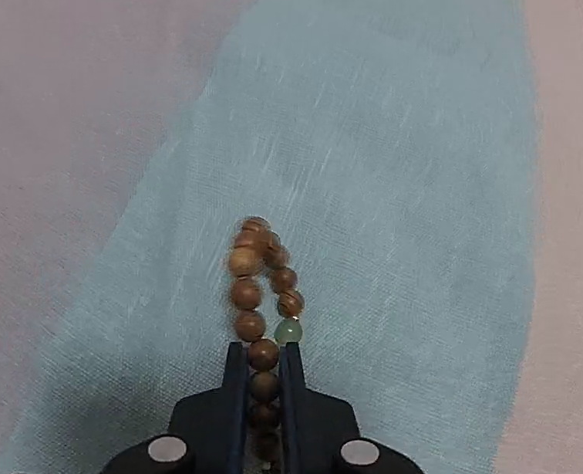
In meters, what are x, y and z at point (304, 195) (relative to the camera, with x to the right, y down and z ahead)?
(0.005, -0.015, 0.168)

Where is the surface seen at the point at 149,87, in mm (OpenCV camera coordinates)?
(-58, -62, 184)

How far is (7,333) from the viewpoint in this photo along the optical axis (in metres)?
0.130

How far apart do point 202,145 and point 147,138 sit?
0.021 meters

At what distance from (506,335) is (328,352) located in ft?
0.211

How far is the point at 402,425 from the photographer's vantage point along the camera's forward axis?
134 mm

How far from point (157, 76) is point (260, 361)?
133mm

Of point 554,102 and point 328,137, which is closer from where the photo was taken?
point 328,137

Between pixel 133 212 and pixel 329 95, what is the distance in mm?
95

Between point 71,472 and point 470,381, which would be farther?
point 470,381

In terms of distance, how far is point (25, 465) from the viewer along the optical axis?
114 millimetres

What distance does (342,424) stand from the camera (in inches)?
3.59

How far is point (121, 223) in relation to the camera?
153 mm

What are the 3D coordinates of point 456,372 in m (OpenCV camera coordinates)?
(0.054, 0.043, 0.143)

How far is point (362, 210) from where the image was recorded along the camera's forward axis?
168mm

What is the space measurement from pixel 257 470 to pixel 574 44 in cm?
31.6

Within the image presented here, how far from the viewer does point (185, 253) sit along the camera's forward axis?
151mm

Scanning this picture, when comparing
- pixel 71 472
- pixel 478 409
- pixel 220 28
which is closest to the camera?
pixel 71 472

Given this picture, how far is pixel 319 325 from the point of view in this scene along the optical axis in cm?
14.5

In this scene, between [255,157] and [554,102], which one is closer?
[255,157]

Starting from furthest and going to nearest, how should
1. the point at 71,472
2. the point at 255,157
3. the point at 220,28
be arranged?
the point at 220,28
the point at 255,157
the point at 71,472

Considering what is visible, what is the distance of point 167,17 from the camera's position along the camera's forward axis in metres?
0.209

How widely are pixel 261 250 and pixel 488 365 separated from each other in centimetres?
8.4
